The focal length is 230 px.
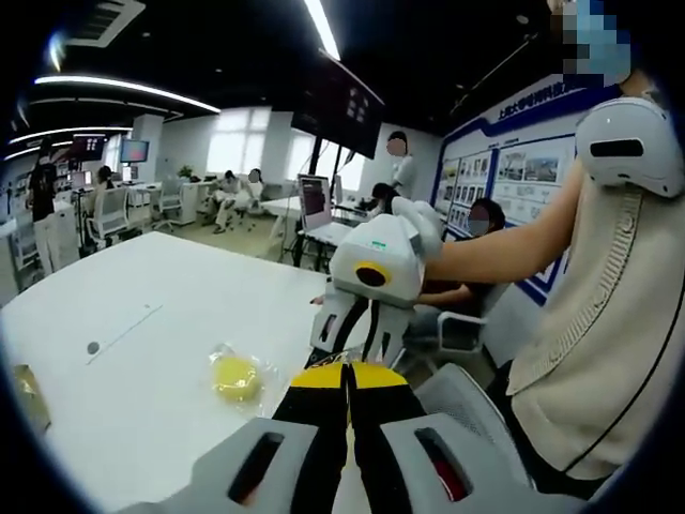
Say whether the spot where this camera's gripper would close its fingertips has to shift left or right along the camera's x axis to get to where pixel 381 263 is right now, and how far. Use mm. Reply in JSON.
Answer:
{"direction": "right", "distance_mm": 27}

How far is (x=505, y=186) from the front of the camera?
1.73 metres

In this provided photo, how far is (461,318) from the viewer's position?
0.98 m

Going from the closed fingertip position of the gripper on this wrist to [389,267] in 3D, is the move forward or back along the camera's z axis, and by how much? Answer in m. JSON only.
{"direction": "forward", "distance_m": 0.035}

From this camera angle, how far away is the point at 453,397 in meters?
0.25

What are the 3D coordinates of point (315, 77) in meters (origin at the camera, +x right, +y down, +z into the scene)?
(-0.115, -0.654, 0.631)

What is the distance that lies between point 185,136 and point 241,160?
2051 millimetres

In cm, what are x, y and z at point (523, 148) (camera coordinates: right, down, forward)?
(159.6, -98.2, 140.0)

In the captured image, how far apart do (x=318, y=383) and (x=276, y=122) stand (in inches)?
212.76

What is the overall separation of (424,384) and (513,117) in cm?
255.3

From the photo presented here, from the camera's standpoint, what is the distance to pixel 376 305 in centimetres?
20.3

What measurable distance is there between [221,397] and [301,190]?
795mm

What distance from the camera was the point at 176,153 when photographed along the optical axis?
4.28m

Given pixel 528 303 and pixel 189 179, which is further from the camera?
pixel 189 179

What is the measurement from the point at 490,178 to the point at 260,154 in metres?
4.47

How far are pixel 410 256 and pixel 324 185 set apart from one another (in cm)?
104.9

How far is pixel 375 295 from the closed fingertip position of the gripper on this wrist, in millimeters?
74

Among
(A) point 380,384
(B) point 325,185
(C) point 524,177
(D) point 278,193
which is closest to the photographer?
(A) point 380,384

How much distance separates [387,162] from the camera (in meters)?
4.38

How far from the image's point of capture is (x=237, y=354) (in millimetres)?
392

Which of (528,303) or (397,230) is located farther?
(528,303)

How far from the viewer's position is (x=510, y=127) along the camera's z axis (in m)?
1.58

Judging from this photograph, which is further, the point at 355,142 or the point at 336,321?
the point at 355,142

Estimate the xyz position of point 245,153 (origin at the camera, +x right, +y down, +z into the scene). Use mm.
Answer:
(-2299, -2351, 4408)

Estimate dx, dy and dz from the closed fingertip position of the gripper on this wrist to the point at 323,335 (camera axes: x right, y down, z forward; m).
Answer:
(-0.018, 0.021, 0.073)

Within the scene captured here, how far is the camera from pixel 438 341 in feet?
3.41

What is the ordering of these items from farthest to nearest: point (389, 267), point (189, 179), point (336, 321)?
point (189, 179)
point (336, 321)
point (389, 267)
